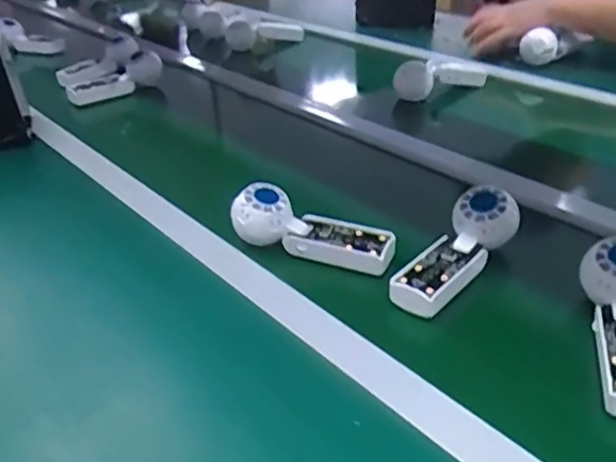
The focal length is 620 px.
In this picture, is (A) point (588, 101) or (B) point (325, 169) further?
(B) point (325, 169)

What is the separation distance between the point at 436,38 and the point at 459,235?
0.895 m

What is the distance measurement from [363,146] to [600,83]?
58.0cm

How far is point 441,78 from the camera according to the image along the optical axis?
3.346 feet

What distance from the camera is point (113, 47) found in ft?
4.191

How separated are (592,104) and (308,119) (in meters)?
0.662

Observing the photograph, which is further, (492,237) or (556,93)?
(556,93)

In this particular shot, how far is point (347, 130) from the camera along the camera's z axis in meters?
1.586

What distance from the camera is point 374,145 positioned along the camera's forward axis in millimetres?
1589

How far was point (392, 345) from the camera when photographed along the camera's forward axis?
0.602 m

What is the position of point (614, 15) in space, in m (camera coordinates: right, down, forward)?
(0.570, -0.402, 1.149)

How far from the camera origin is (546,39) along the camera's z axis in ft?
3.618

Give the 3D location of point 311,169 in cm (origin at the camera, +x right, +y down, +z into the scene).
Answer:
(1.0, -16.3, 164.5)

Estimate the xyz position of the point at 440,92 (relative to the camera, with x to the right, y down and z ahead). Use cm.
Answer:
(22.3, -23.4, 103.9)

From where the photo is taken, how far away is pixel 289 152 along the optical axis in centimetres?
161.1

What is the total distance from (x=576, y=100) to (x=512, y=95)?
121 millimetres

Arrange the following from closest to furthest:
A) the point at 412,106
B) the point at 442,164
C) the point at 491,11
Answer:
the point at 412,106 → the point at 491,11 → the point at 442,164

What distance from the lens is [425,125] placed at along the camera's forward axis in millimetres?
1067

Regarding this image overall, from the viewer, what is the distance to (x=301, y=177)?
1672mm

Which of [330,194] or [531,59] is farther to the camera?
[330,194]

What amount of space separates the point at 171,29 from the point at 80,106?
1.552 metres

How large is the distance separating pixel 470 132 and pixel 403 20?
37.4 cm

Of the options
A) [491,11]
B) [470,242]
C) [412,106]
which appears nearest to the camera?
[470,242]
